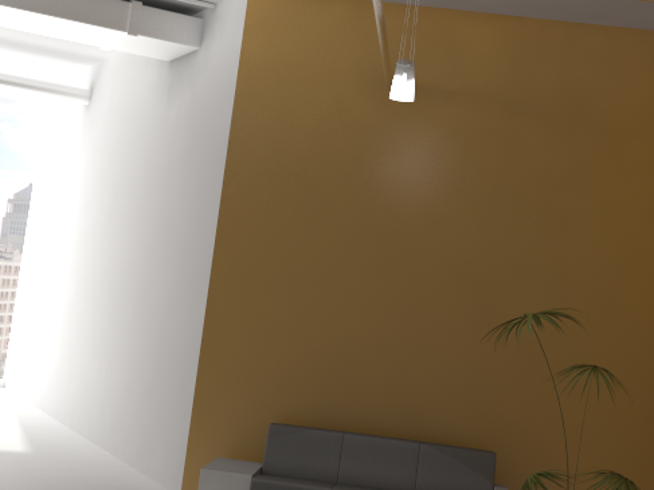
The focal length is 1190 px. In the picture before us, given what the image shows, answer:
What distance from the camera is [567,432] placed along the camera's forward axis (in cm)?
1014

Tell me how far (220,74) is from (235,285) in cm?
199

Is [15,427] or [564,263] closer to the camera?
[564,263]

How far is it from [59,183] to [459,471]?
28.0 feet

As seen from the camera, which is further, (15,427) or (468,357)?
(15,427)

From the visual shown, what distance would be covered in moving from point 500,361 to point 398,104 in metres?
2.40

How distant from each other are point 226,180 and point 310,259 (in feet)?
3.36

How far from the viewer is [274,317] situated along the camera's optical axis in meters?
10.4

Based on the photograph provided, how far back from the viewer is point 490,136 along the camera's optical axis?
33.9 ft

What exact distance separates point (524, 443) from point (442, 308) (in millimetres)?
1329

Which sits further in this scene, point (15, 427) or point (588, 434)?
point (15, 427)

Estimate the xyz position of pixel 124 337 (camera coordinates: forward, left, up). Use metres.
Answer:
(12.55, 2.11, -0.96)

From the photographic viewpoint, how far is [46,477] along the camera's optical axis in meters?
10.6

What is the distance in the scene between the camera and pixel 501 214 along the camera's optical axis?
1028cm

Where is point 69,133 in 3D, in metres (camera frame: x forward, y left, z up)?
(16.29, 3.52, 1.53)

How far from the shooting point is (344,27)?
10.5m

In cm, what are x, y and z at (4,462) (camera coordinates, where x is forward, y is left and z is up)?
(1110, 294, -198)

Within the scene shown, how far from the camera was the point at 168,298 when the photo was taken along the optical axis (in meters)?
11.4

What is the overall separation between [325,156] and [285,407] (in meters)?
2.20

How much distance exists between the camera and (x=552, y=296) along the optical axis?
10.2m

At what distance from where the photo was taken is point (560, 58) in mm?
10320
